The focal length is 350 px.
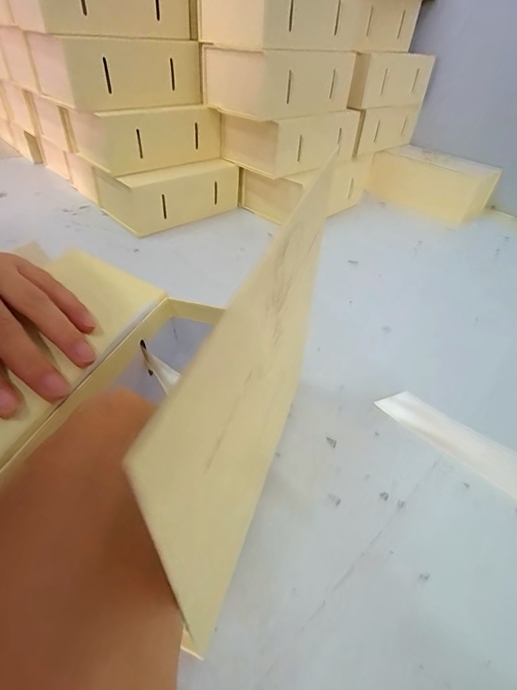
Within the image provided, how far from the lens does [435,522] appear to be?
0.672 ft

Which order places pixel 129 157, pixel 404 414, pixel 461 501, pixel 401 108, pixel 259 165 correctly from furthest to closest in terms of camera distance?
pixel 401 108
pixel 259 165
pixel 129 157
pixel 404 414
pixel 461 501

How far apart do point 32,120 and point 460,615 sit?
2.210 feet

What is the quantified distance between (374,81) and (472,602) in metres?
0.573

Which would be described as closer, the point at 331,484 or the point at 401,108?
the point at 331,484

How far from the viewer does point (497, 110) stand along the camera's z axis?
82.7cm

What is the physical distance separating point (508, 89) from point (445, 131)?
194mm

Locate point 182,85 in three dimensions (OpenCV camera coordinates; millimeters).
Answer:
(-91, -312, 407)

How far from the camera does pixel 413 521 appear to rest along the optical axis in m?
0.205

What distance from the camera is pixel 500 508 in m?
0.214

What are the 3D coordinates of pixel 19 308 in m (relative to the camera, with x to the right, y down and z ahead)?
(-0.124, -0.019, 0.176)

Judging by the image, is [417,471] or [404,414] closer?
[417,471]

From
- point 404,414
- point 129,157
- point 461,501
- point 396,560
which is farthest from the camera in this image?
point 129,157

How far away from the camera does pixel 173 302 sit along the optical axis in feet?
0.795

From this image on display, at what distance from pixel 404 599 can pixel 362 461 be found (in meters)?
0.071

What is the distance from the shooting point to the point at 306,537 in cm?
19.1

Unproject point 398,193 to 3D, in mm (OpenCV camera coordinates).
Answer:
(237, -257, 594)

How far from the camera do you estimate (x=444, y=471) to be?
0.748 ft

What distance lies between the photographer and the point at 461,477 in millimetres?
226

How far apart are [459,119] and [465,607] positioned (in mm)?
1086

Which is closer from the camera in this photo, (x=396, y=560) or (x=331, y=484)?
(x=396, y=560)

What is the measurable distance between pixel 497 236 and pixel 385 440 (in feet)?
1.362

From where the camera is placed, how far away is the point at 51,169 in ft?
1.809
